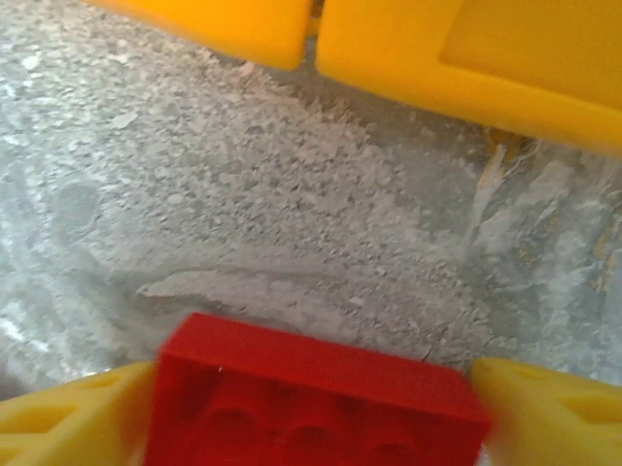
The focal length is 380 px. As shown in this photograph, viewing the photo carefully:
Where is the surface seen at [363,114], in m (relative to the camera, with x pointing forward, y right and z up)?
(0.084, 0.011, 0.026)

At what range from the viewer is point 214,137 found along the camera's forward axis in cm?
8.5

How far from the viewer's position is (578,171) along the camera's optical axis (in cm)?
8.5

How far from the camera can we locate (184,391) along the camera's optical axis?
7.8cm

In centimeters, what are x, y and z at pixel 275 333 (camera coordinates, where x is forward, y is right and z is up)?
(8.9, -0.9, -2.3)

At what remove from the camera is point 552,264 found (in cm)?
8.9

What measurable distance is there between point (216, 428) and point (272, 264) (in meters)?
0.04

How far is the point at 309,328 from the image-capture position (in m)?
0.09

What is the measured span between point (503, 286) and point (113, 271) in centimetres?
9.3

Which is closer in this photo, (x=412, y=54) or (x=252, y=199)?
(x=412, y=54)

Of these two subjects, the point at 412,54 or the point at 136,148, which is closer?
the point at 412,54

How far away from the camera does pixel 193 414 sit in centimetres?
7.9

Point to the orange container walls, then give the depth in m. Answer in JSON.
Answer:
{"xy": [466, 58], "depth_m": 0.048}

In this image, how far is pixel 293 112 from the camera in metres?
0.08

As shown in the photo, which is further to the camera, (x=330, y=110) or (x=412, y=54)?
(x=330, y=110)

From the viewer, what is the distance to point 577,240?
88mm

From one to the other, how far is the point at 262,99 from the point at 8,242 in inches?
2.71

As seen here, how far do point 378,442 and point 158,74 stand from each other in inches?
3.49
